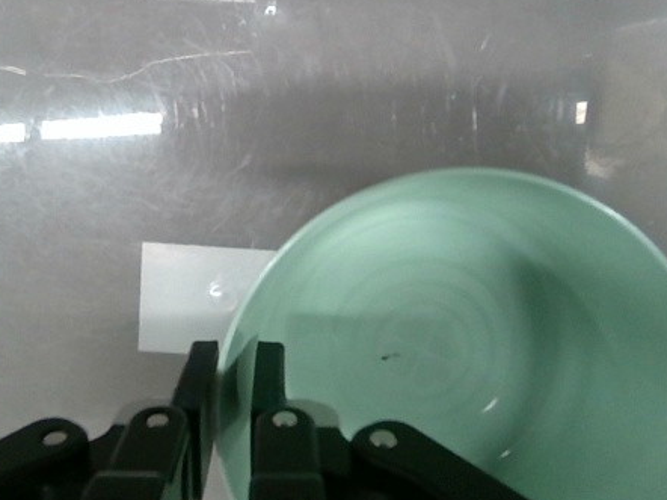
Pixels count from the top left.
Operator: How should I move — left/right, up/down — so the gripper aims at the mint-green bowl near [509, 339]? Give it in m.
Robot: 0.086 m to the right, 0.009 m up.
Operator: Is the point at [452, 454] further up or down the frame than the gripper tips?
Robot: Down.
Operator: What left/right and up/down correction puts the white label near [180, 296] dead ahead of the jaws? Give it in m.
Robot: 0.019 m to the left, 0.022 m up.
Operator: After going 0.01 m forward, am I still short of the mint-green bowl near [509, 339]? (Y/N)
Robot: Y.
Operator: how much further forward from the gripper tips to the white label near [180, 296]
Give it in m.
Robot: About 0.027 m.
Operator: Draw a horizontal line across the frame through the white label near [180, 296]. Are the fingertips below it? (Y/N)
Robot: Y.
